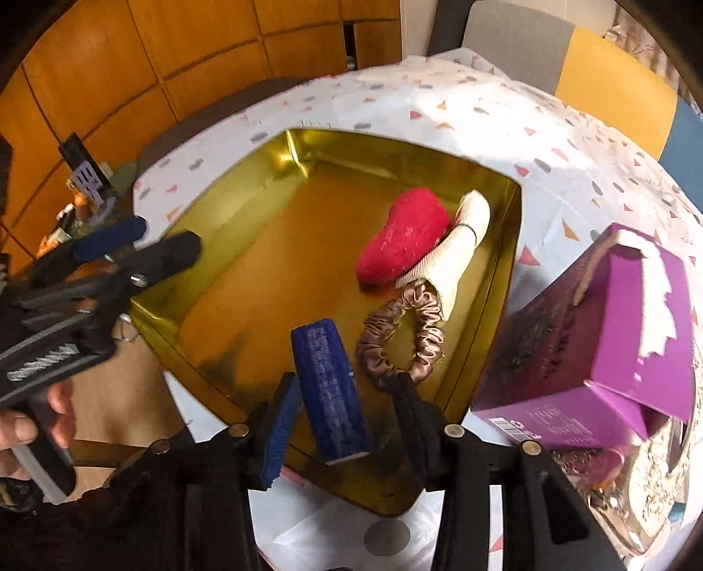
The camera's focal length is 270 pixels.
**Question:** Point to the blue rolled cloth. Don't guess: give "not visible" if it isn't shown.
**Answer:** (x=327, y=387)

**Question:** depth from camera for the beige sock
Round it. Write numbers in words. Don't guess: give "not visible" if it isn't shown.
**Answer:** seventeen centimetres

**Question:** Report the depth value at the red sock. Round it. Write numbers in words. Don't guess: give "not visible" if it isn't shown.
**Answer:** nineteen centimetres

**Question:** Q: distance between point (x=234, y=187) and point (x=385, y=319)? Round it. Write numbers in words.
**Answer:** twenty-two centimetres

